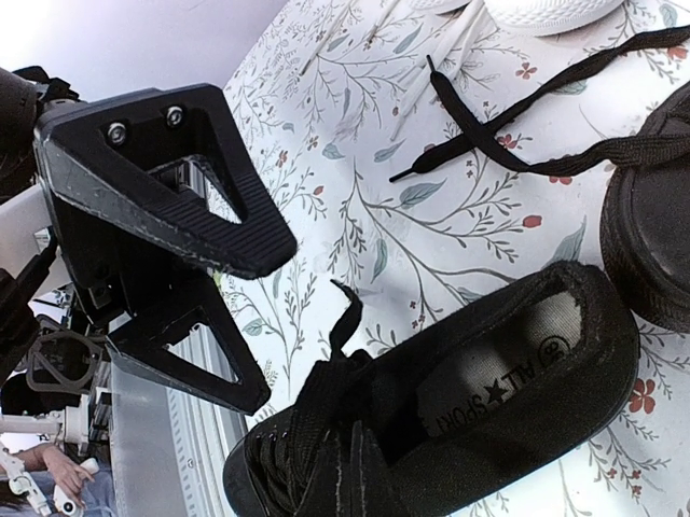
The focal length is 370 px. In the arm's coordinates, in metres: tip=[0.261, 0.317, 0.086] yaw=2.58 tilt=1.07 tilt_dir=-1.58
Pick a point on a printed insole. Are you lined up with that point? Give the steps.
Printed insole: pixel (478, 379)
Where the gripper would land if it went straight down: (458, 426)
Error right in the picture ≈ 0.012 m
Error up in the picture ≈ 0.019 m
Picture right, in the arm's axes = (cos(yaw), sin(yaw)) = (cos(2.58), sin(2.58)) = (-0.846, 0.533)
Picture up, in the arm's axes = (-sin(yaw), cos(yaw)) = (-0.533, -0.846)
Move = error right · picture right + error up · picture up = 0.012 · (-0.846, 0.533) + 0.019 · (-0.533, -0.846) = (-0.020, -0.010) m
New position = tip + move = (0.261, 0.317) + (-0.020, -0.010) = (0.241, 0.307) m
Distance to move = √((-0.020)² + (-0.010)²) = 0.022 m
Lined up (within 0.02 m)? 0.022 ≥ 0.02, so no
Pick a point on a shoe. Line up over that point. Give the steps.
Shoe: pixel (552, 344)
Where the gripper would land if it went straight down: (458, 426)
Error right in the picture ≈ 0.043 m
Error up in the picture ≈ 0.027 m
Picture right, in the arm's axes = (cos(yaw), sin(yaw)) = (cos(2.58), sin(2.58)) = (-0.846, 0.533)
Picture up, in the arm's axes = (-sin(yaw), cos(yaw)) = (-0.533, -0.846)
Move = error right · picture right + error up · picture up = 0.043 · (-0.846, 0.533) + 0.027 · (-0.533, -0.846) = (-0.051, 0.000) m
New position = tip + move = (0.261, 0.317) + (-0.051, 0.000) = (0.210, 0.317) m
Distance to move = √((-0.051)² + 0.000²) = 0.051 m
Lined up already (within 0.02 m)? 0.051 ≥ 0.02, so no
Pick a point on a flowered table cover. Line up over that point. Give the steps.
Flowered table cover: pixel (427, 242)
Where the gripper would land if it went straight down: (458, 426)
Error right in the picture ≈ -0.017 m
Error up in the picture ≈ 0.095 m
Picture right, in the arm's axes = (cos(yaw), sin(yaw)) = (cos(2.58), sin(2.58)) = (-0.846, 0.533)
Picture up, in the arm's axes = (-sin(yaw), cos(yaw)) = (-0.533, -0.846)
Move = error right · picture right + error up · picture up = -0.017 · (-0.846, 0.533) + 0.095 · (-0.533, -0.846) = (-0.036, -0.089) m
New position = tip + move = (0.261, 0.317) + (-0.036, -0.089) = (0.225, 0.228) m
Distance to move = √((-0.036)² + (-0.089)²) = 0.096 m
Lined up already (within 0.02 m)? 0.096 ≥ 0.02, so no
